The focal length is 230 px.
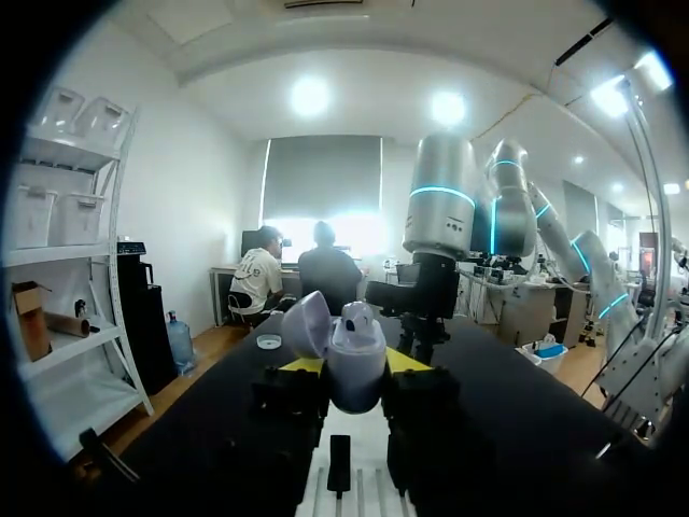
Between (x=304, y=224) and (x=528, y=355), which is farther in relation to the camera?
(x=304, y=224)

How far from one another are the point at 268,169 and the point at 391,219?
1819 mm

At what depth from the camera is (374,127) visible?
249.5 cm

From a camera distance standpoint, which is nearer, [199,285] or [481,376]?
[481,376]

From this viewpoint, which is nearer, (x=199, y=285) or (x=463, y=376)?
(x=463, y=376)

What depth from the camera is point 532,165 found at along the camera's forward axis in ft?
6.65

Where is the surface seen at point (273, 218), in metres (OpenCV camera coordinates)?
(-1.071, -0.602, 2.830)

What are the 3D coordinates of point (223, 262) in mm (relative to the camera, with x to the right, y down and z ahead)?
(-1588, -16, 2413)

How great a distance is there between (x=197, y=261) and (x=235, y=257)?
0.76 m

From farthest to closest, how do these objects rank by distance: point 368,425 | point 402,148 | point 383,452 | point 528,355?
point 402,148 > point 528,355 > point 368,425 > point 383,452

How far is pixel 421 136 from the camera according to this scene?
2.59 metres

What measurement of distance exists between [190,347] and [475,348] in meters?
1.85

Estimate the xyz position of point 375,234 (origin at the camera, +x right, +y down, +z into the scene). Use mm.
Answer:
(252, -365, 2802)

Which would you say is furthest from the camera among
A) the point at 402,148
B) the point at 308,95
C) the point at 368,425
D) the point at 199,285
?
the point at 402,148

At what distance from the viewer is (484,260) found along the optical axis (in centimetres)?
201.9

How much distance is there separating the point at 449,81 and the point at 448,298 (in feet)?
7.06

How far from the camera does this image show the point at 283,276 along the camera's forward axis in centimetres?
211.0

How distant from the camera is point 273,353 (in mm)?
450

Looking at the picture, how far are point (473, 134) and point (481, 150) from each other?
0.46 m

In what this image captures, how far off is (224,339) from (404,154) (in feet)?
10.15

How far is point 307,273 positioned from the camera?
1681 mm

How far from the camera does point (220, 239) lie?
2327 mm

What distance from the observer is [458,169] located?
0.27m
